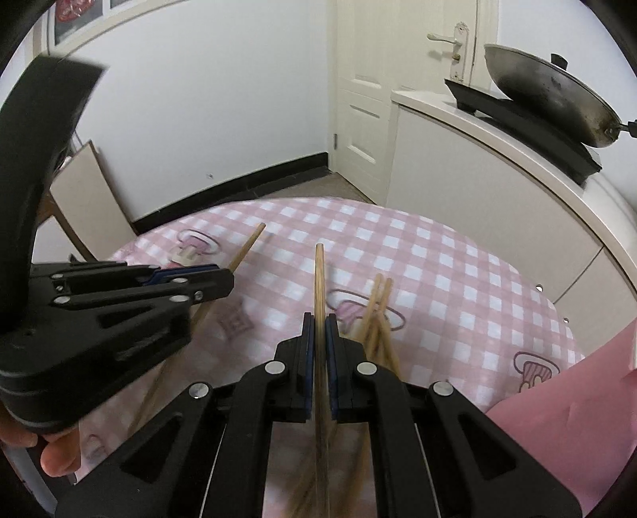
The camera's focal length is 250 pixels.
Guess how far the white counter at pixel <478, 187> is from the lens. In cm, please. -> 28.3
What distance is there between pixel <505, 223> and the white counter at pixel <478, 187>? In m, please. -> 0.063
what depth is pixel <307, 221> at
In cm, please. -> 21.4
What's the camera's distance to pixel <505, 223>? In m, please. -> 0.262
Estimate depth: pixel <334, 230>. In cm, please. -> 20.5
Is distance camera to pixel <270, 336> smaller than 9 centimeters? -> No.
